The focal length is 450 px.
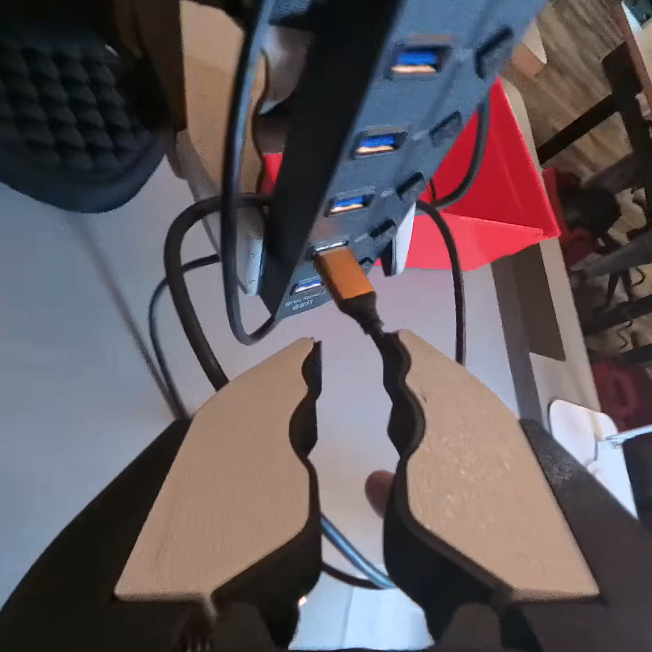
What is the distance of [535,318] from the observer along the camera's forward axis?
0.577m

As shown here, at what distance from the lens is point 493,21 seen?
4.13 inches

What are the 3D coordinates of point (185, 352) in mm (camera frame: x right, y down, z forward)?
(-88, 21, 300)

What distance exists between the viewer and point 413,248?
403 millimetres

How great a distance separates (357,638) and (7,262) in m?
0.313

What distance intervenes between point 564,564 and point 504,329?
499 mm

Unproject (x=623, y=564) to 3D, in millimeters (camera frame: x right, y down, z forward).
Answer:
(44, 35, 60)

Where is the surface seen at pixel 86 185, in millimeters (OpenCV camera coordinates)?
(-139, -79, 290)

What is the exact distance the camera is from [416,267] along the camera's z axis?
1.531ft

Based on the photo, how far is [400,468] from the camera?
8.1cm

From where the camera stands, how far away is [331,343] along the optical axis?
1.216 feet

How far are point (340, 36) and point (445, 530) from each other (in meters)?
0.103

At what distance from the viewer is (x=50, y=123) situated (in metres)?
0.292

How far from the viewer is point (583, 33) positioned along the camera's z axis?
14.930ft

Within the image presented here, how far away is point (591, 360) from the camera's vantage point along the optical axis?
2.210 meters
